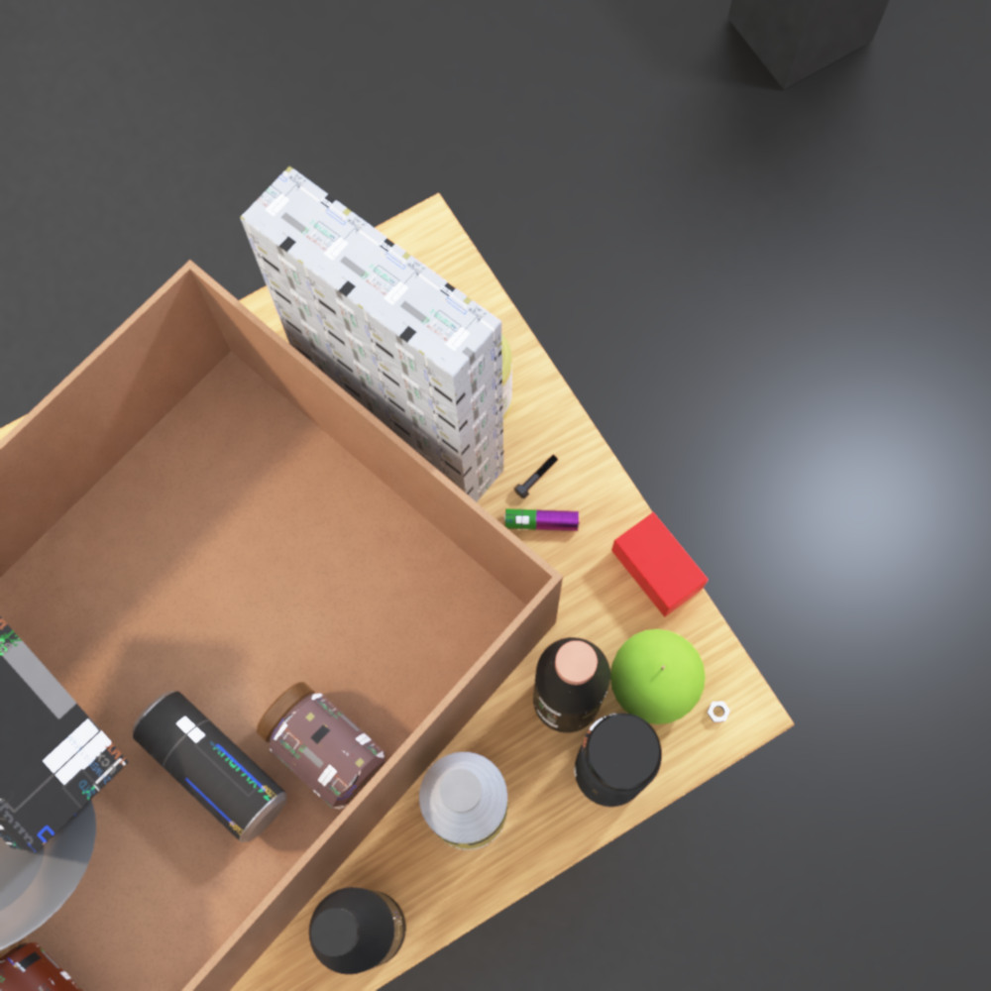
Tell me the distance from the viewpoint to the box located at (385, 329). Roughly 91 cm from the viewpoint.
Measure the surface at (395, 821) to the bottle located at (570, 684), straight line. Close to 23 cm.
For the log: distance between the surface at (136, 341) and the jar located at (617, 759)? That's roughly 51 cm.
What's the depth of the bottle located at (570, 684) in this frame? 99 cm from the camera.
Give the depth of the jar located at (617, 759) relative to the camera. Roughly 99 cm from the viewpoint.
